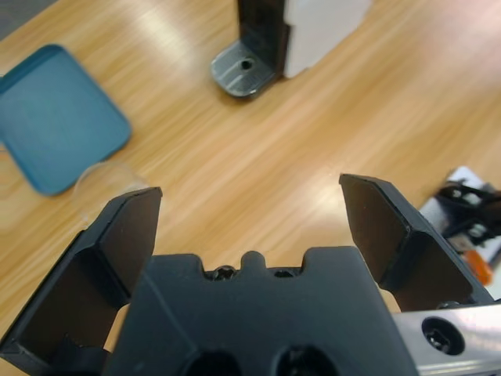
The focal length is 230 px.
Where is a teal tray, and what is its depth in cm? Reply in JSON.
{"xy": [55, 136], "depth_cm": 35.0}
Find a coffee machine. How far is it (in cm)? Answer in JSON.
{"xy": [320, 27], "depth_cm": 31.0}
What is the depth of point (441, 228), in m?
0.32
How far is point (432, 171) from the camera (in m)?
0.34
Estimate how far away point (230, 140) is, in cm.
35.2
